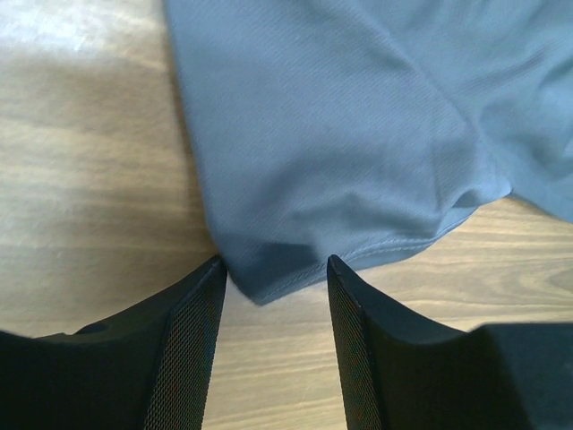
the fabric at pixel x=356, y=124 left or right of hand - right
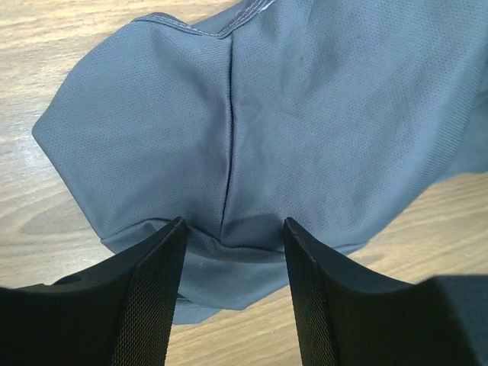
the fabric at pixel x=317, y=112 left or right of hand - right
